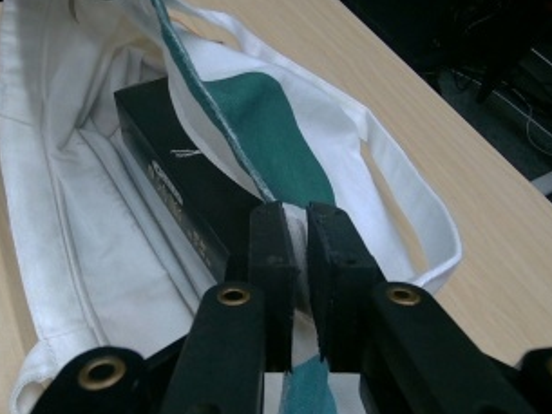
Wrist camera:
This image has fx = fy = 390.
Q1. Tell me how far into the scene point x=75, y=127 sits, measured from the camera. [mm] Leave out the unit.
A1. 277

Q2. So how far away from us is the black box located at x=187, y=183 in this picture in mm? Leave out the unit.
A2. 245

Q3. Length of the straight line joining point x=348, y=342 and the black box located at x=187, y=183 in mm? Leave out the unit.
A3. 184

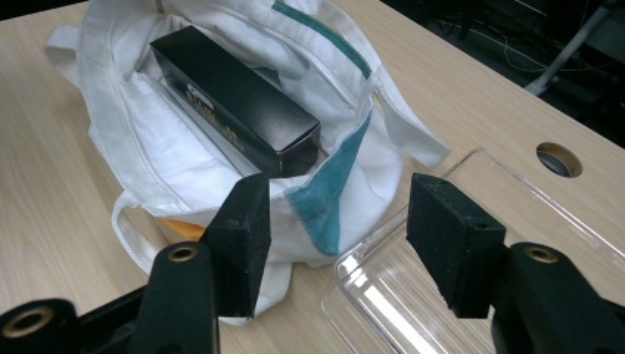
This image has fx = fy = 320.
Q4. Tell me how far into the scene point x=184, y=101 sits, measured from the camera. [mm] Leave out the unit.
A4. 336

Q5. So how far away from us is the bag located at x=325, y=199 in this picture in mm? Leave out the unit.
A5. 175

Q6. Length of the straight line joining the bag located at x=325, y=199 and point x=159, y=322 in mm? Leave out the unit.
A6. 129

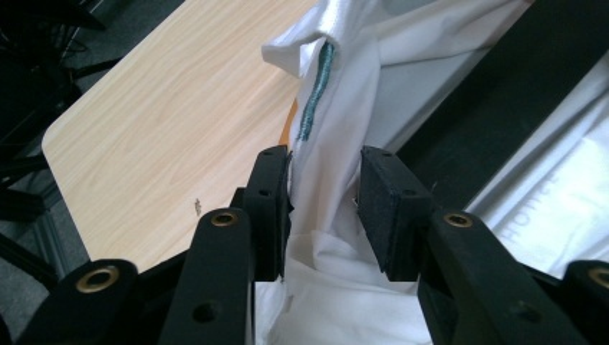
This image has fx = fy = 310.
Q7. Tell me how far into the scene point x=16, y=33 sits, measured from the camera. [mm] Leave out the unit.
A7. 1388

Q8. So how far away from us is point x=180, y=124 in this picture in mm? Leave out the unit.
A8. 307

Q9. Length of the straight line joining point x=16, y=33 and point x=96, y=23 in mm? Leave out the unit.
A9. 490

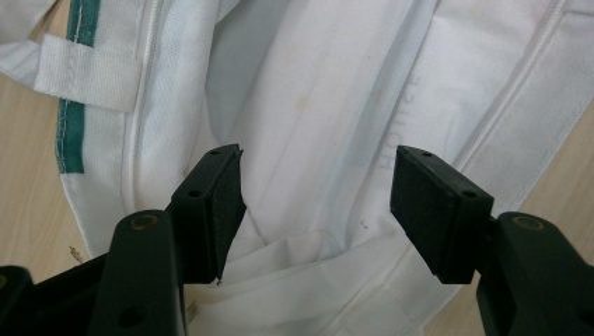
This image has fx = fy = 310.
Q10. Tell me how far into the scene the green strip located at x=70, y=139 sits, measured from the camera. [mm] Leave out the unit.
A10. 128

Q11. So how far away from us is point x=182, y=147 in this picture in mm? Leave out the unit.
A11. 152

Q12. Length of the straight line joining point x=397, y=77 and point x=182, y=147 in mm? Leave out the unit.
A12. 119

